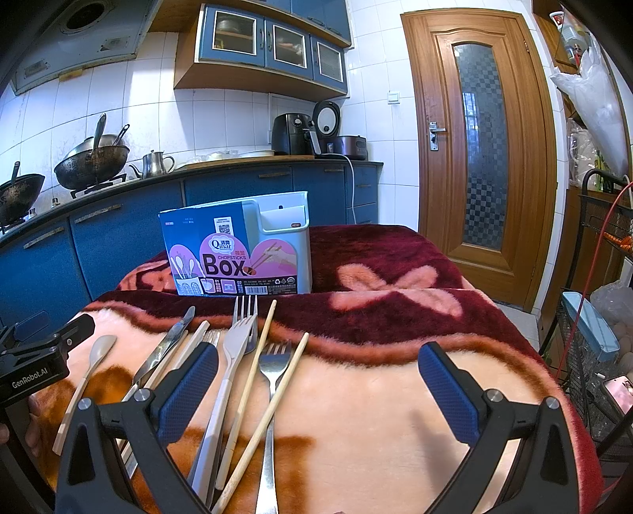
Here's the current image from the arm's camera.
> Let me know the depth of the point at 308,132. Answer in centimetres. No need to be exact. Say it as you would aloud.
one hundred twelve centimetres
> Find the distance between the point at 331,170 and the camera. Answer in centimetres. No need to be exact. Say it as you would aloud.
one hundred twelve centimetres
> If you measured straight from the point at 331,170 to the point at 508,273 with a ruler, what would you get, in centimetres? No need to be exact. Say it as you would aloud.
one hundred eighteen centimetres
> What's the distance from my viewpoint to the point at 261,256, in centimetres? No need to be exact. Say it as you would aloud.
twenty-six centimetres
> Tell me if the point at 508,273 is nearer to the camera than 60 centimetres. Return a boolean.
false
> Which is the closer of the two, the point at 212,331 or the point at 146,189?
the point at 212,331
